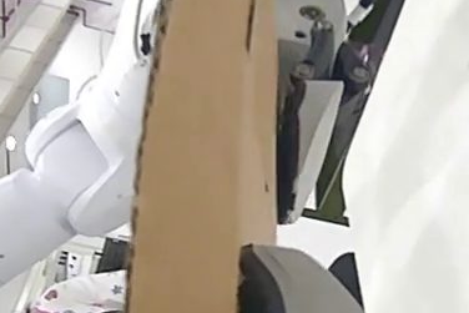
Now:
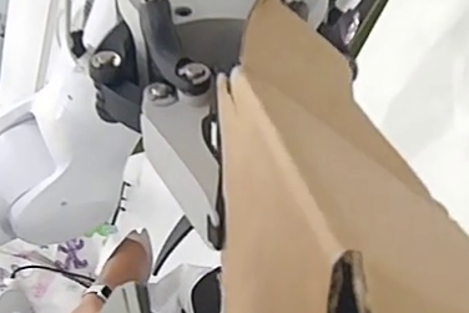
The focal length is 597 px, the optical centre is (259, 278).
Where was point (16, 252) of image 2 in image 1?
[91, 301]
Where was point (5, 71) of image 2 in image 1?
hidden
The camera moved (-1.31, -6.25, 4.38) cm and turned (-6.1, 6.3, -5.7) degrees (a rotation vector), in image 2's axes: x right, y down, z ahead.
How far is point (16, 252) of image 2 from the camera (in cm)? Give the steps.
In image 1: (91, 301)
Lens distortion: small
With the camera's turn undone = (91, 301) rotated by (6.1, -6.3, 5.7) degrees = (19, 216)
Parallax in y = 216 - 252 = -36 px
Pixels from centre = 216 - 278 = -62 px
Depth = (focal length · move down - pixels from centre · move ahead) / parallax = (597 · (-6.25) - (-62) · 4.38) / (-36) = (-3731.25 - (-271.56)) / (-36) = -3459.69 / (-36) = 96.1 cm
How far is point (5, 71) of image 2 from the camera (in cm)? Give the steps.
In image 1: hidden, so can't triangulate
Estimated depth ≈ 561.9 cm
